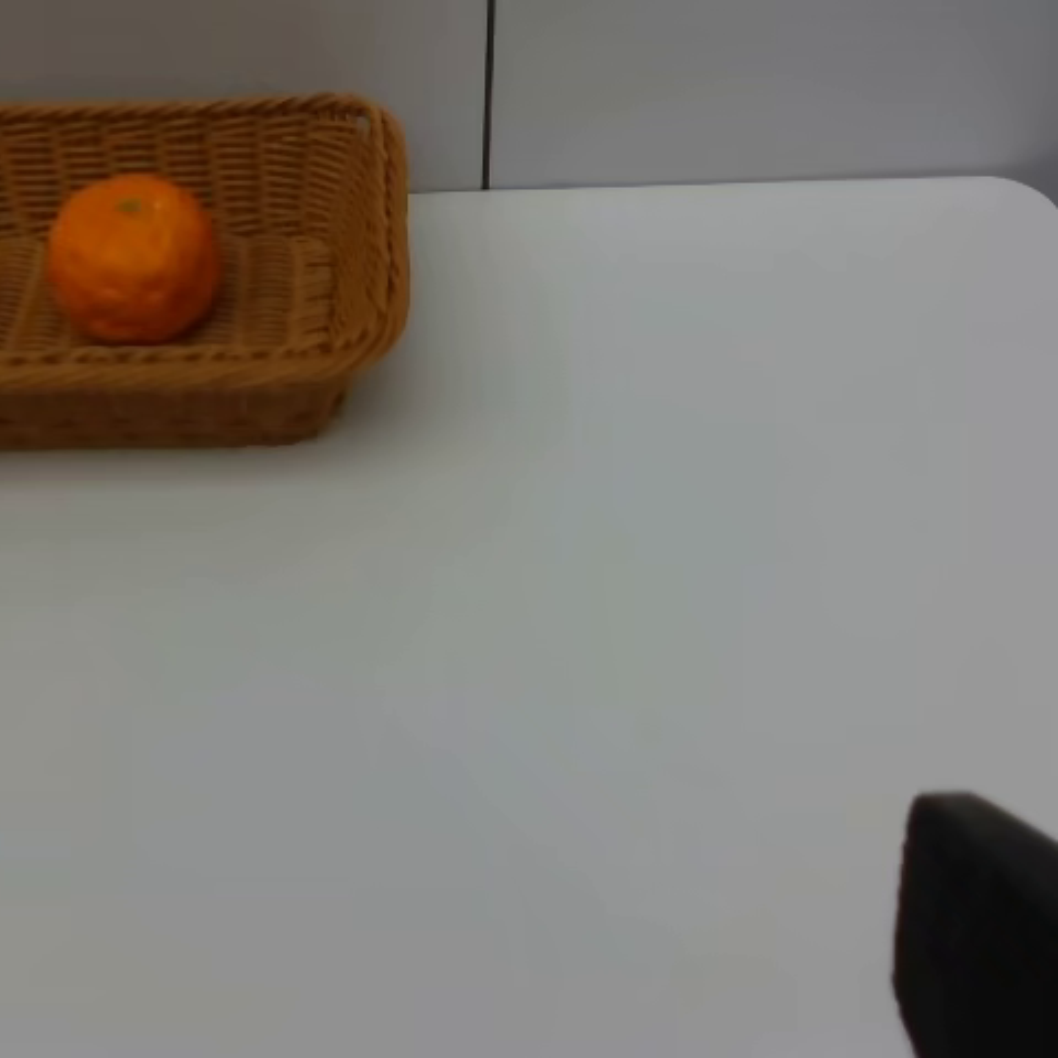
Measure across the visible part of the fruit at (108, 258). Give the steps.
True size ≈ 7.1 cm
Endpoints: (47, 258), (219, 258)
Apparent size = 219 - 47 = 172 px
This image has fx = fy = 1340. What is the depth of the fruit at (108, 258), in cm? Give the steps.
Distance = focal length × true size / apparent size = 1340 × 7.1 / 172 = 55.3 cm
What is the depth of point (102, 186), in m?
0.577
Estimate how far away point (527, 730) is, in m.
0.449
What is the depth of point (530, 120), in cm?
64.3
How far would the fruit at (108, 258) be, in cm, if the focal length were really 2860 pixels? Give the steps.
Distance = focal length × true size / apparent size = 2860 × 7.1 / 172 = 118.1 cm
